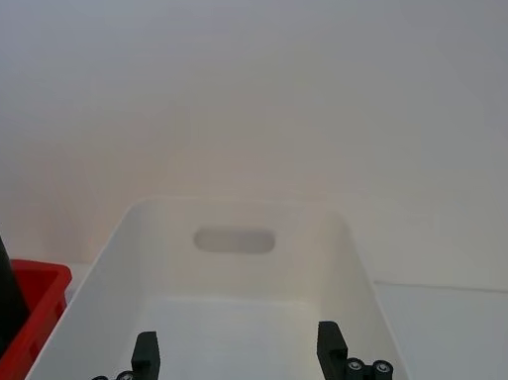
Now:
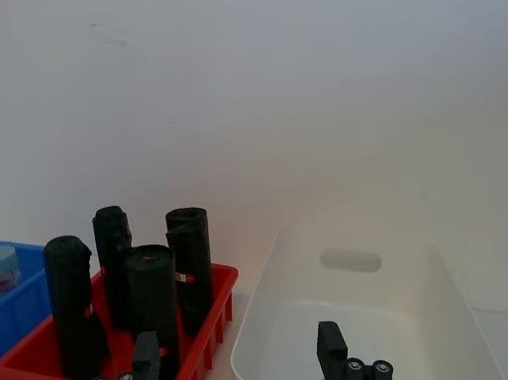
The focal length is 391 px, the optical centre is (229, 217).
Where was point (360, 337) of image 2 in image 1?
[250, 346]
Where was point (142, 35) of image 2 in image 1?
out of view
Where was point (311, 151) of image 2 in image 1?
[172, 85]
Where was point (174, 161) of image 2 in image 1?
out of view
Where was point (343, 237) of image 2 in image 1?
[224, 209]
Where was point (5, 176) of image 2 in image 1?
out of view
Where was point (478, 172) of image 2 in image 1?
[399, 112]
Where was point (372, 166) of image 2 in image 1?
[260, 106]
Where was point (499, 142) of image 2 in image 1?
[427, 67]
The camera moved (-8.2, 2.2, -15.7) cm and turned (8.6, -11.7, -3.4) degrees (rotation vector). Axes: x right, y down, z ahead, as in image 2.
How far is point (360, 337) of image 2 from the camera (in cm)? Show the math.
In image 1: (250, 346)
Lens distortion: small
With the camera's turn undone = (250, 346) rotated by (-8.6, 11.7, 3.4) degrees = (326, 424)
Shift in y = 424 - 337 = 87 px
Pixels from centre = 424 - 217 = 207 px
Depth = (focal length · move down - pixels from centre · move ahead) / shift = (391 · 2.2 - 207 · (-15.7)) / 87 = (860.2 - (-3249.9)) / 87 = 4110.1 / 87 = 47.2 cm
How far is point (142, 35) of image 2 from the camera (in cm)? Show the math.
In image 1: out of view, so can't triangulate
Estimated depth ≈ 52.6 cm
